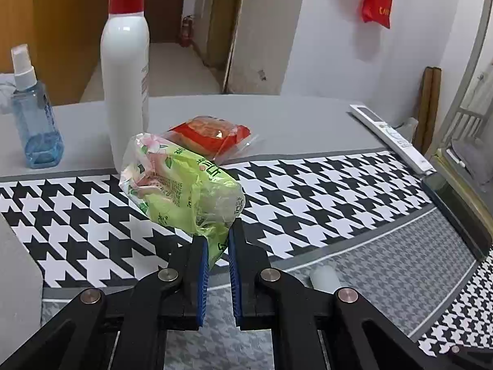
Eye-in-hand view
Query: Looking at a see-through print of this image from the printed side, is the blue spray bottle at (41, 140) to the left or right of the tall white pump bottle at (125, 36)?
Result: Left.
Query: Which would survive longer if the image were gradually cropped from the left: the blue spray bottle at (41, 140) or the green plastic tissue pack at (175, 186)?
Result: The green plastic tissue pack.
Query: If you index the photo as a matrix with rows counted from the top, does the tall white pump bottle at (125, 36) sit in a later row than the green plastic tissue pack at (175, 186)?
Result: No.
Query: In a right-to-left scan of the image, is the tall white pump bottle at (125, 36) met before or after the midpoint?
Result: After.
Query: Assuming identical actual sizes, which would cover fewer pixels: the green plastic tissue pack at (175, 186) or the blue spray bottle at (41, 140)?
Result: The blue spray bottle.
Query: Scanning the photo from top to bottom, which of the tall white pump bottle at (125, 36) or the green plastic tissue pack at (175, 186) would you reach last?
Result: The green plastic tissue pack.
